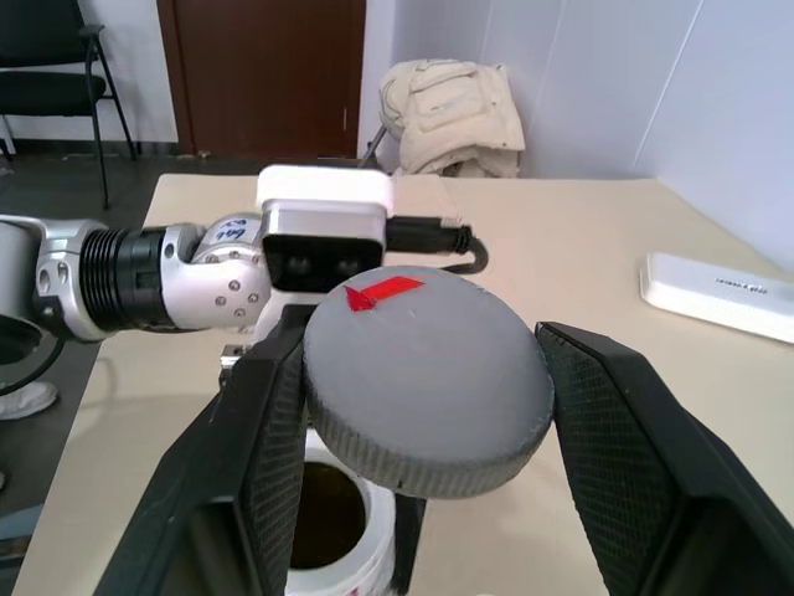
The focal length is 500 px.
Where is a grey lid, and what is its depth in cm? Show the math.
Position in the image: (431, 394)
Edges: (308, 382), (551, 382)
Size in the image = 551 − 308 = 243 px
Physical size ≈ 4.6 cm
Distance = focal length × physical size / size in the image = 500 × 4.6 / 243 = 9.5 cm
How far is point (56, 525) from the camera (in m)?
0.299
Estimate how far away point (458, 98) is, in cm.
118.3
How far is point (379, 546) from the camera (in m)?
0.174
